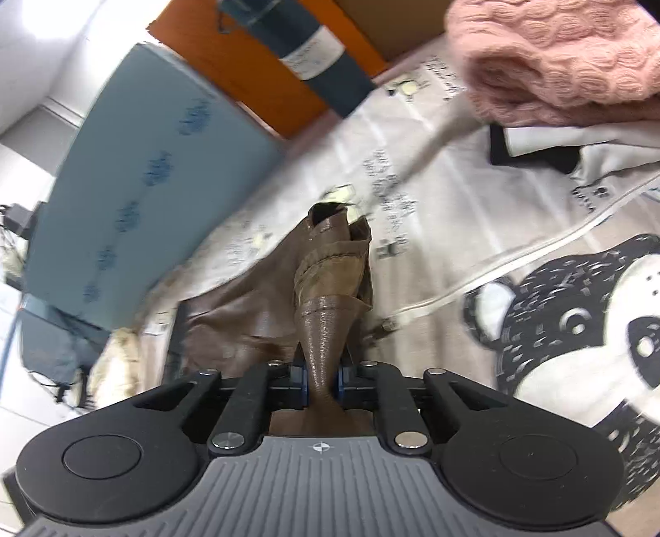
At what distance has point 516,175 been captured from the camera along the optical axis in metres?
0.176

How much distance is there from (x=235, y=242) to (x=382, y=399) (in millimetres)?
361

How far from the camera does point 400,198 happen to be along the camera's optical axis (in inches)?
9.37

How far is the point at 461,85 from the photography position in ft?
0.834

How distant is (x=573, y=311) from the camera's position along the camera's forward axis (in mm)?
123

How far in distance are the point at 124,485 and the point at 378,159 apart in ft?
0.858

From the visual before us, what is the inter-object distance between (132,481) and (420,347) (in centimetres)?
15.9

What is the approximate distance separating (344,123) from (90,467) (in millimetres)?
376

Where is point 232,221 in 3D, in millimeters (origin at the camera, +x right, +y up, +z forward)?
(-140, 69, 431)

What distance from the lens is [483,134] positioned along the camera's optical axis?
204 mm

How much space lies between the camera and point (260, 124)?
0.398 meters

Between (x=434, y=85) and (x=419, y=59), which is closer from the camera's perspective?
(x=434, y=85)

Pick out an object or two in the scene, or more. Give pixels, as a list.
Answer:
- pink knit (559, 56)

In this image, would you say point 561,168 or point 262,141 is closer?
point 561,168

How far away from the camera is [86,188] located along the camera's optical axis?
1.063 ft

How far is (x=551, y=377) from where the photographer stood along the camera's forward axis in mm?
118

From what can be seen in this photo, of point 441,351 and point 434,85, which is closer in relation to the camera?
point 441,351

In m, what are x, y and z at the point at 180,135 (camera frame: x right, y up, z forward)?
(-0.192, 0.174, 0.343)
